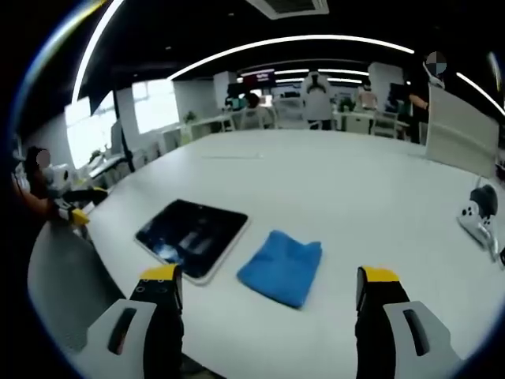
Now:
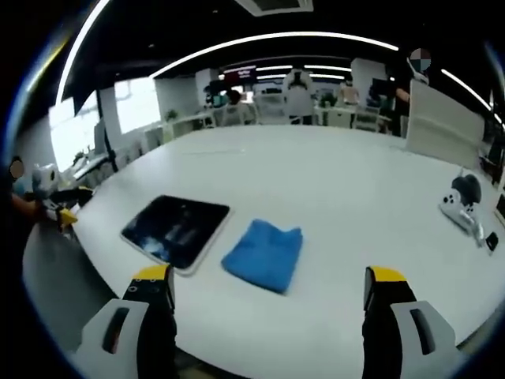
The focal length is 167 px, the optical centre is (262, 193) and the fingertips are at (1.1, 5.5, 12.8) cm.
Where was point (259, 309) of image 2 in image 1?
[273, 323]
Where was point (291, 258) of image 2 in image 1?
[309, 273]
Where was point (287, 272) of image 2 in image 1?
[304, 288]
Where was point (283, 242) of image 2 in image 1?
[302, 256]
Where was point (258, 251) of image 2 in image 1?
[275, 264]
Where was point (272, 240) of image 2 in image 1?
[290, 253]
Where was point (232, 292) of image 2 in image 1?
[246, 305]
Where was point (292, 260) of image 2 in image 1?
[310, 275]
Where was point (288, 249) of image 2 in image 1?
[306, 263]
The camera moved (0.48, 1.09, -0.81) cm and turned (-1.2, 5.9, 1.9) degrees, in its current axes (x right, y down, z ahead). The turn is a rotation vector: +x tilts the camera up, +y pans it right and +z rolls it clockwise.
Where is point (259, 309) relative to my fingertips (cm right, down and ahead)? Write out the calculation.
Match in image 1: (273, 323)
Lens distortion: too large to triangulate
Depth by eye ≈ 15.7 cm
Right of the camera ≈ -0.3 cm
Down from the camera ≈ 13.1 cm
From the fingertips = (right, down, depth) - fingertips = (-0.3, 13.1, 15.7) - (1.1, 5.5, 12.8) = (-1.4, 7.6, 2.9) cm
Between the fingers? no
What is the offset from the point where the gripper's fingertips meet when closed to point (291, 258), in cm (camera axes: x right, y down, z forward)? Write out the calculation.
Match in image 1: (309, 273)
Lens distortion: too large to triangulate
Depth by eye ≈ 20.3 cm
Right of the camera ≈ 3.8 cm
Down from the camera ≈ 8.4 cm
From the fingertips = (right, down, depth) - fingertips = (3.8, 8.4, 20.3) - (1.1, 5.5, 12.8) = (2.7, 2.9, 7.5) cm
Between the fingers? no
